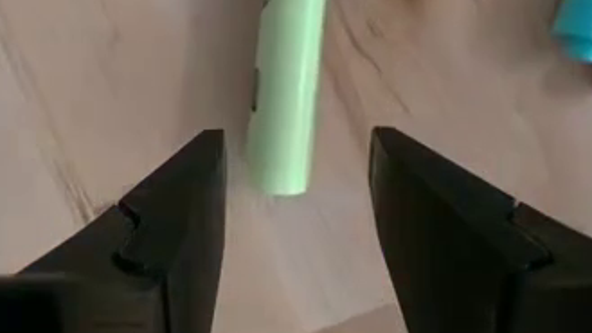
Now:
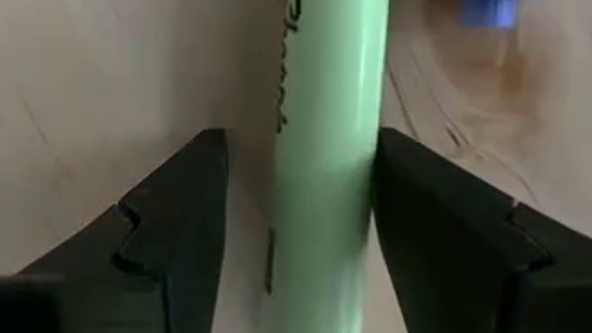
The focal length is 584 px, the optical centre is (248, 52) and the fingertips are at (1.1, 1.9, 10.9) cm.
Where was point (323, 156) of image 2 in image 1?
[288, 28]
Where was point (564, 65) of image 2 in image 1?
out of view
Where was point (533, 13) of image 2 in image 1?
out of view
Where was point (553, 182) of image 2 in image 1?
[436, 63]
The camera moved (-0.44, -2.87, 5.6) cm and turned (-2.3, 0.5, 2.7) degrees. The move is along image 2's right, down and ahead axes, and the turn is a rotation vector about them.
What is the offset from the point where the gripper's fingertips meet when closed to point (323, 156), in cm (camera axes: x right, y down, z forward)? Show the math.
Match in image 1: (288, 28)
Lens distortion: small
With the camera's turn undone = (288, 28) rotated by (2.3, -0.5, -2.7) degrees = (281, 3)
Shift in y = 3 - 156 = -153 px
Pixels from centre = 3 - 52 = -49 px
Depth = (focal length * move down - pixels from centre * move ahead) / shift = (584 * (-2.87) - (-49) * 5.6) / (-153) = (-1676.08 - (-274.4)) / (-153) = -1401.68 / (-153) = 9.2 cm
Right of the camera = (x - centre x) * depth / focal length = (323 - 248) * 9.2 / 584 = 1.2 cm
Down from the camera = (y - centre y) * depth / focal length = (156 - 52) * 9.2 / 584 = 1.6 cm
Offset = (right, down, depth) - fingertips = (1.2, 1.6, 9.2) - (1.1, 1.9, 10.9) = (0.1, -0.3, -1.7) cm
Between the fingers? yes
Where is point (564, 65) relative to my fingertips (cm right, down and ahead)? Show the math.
Match in image 1: out of view, so can't triangulate
Depth: about 9.8 cm
Right of the camera = (x - centre x) * depth / focal length = (564 - 248) * 9.8 / 584 = 5.3 cm
Down from the camera = (y - centre y) * depth / focal length = (65 - 52) * 9.8 / 584 = 0.2 cm
Offset = (right, down, depth) - fingertips = (5.3, 0.2, 9.8) - (1.1, 1.9, 10.9) = (4.2, -1.7, -1.1) cm
Between the fingers? no
